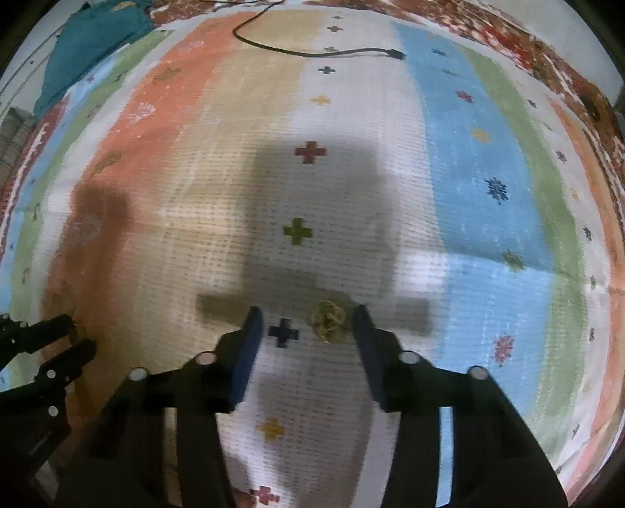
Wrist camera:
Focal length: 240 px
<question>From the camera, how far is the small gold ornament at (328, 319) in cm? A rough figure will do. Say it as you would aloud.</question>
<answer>twelve centimetres</answer>
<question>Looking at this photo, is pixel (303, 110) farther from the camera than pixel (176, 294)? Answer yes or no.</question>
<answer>yes</answer>
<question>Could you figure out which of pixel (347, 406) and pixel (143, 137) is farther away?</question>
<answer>pixel (143, 137)</answer>
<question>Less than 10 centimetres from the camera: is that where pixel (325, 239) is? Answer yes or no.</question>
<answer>no</answer>
